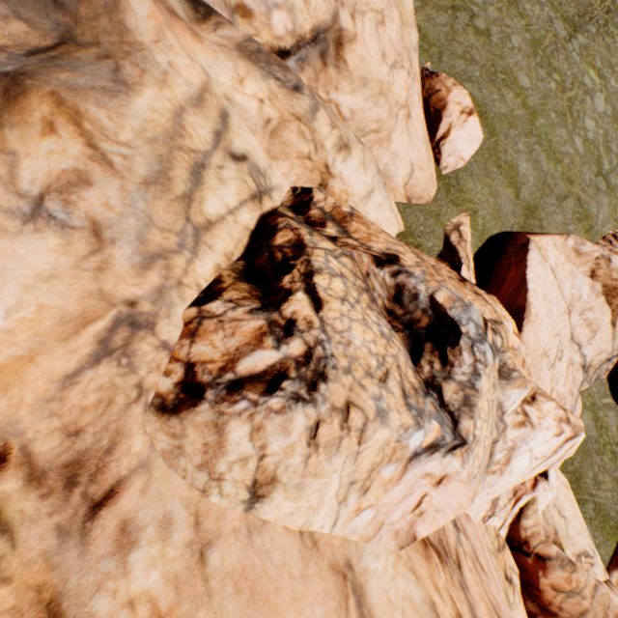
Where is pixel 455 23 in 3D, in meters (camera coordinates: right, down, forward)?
(5.97, -11.64, 12.61)

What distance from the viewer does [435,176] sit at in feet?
33.3

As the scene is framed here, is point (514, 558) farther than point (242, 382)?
Yes

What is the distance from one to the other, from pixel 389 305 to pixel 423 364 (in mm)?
1116

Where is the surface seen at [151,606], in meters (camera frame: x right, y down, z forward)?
(-1.21, 2.29, 2.37)

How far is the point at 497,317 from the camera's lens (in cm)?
689

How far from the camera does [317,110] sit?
19.8ft

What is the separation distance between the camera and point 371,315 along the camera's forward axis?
4734 millimetres

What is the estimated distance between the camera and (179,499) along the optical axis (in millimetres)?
3016

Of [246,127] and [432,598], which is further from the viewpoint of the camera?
[246,127]

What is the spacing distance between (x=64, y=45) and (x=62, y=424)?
15.7 feet

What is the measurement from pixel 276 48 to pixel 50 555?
9.23 metres

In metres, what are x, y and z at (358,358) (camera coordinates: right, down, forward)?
(0.60, 0.60, 3.72)

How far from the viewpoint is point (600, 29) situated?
1566cm

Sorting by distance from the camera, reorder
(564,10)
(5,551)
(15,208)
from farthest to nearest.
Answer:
(564,10) > (15,208) > (5,551)

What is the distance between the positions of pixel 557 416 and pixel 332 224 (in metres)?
6.01

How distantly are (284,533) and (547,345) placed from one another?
1053 centimetres

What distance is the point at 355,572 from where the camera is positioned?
134 inches

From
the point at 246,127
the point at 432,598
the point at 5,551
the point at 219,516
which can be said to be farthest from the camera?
the point at 246,127

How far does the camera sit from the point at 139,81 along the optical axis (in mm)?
4152

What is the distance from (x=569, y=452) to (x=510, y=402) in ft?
8.00

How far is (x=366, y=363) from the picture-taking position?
3793 mm
